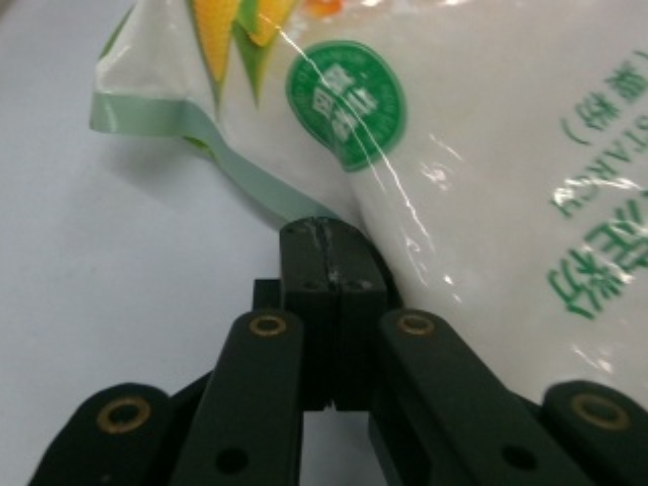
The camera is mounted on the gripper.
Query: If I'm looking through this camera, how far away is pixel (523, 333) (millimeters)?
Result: 86 mm
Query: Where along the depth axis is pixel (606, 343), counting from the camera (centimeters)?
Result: 8.4 cm
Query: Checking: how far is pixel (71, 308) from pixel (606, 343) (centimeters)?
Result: 12.9 cm
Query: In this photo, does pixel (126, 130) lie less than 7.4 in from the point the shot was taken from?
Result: yes
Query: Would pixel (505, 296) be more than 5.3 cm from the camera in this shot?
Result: yes
